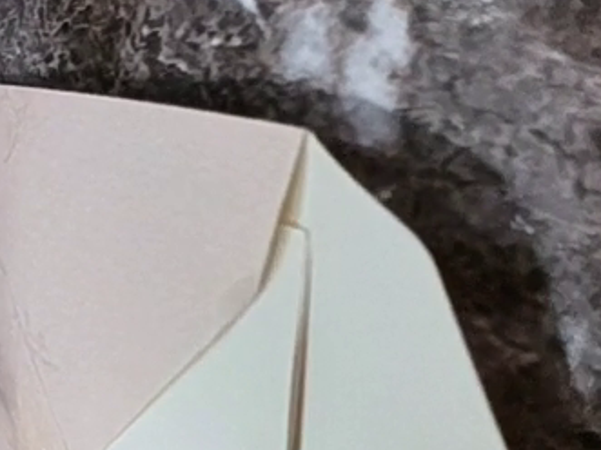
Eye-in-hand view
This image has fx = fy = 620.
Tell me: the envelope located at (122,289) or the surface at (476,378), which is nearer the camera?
surface at (476,378)
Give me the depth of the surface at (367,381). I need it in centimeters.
6.7
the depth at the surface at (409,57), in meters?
0.060
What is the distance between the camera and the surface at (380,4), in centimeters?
6.0
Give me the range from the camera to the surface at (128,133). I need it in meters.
0.086
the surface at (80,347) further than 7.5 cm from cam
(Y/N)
Y.
